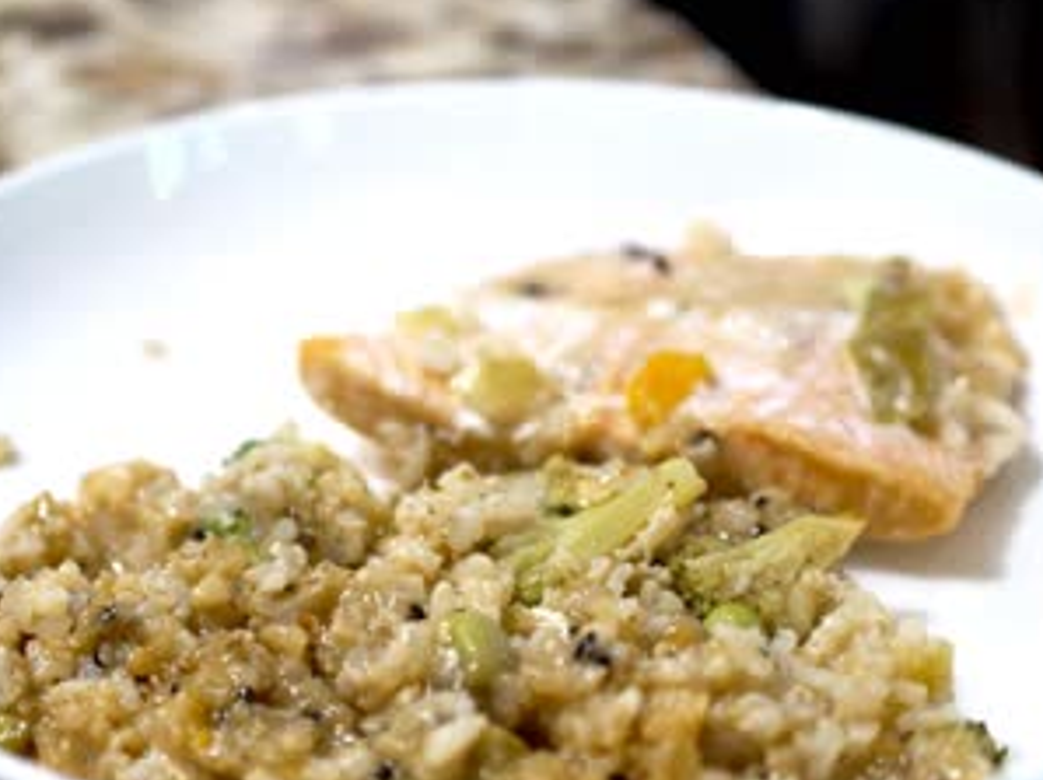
What's the end-to-end length of the salmon fillet at pixel (705, 376), in centimeters?
Answer: 11.1 centimetres
Tell me: the food on plate at pixel (442, 648) or the salmon fillet at pixel (705, 376), which is nearer the camera?
Answer: the food on plate
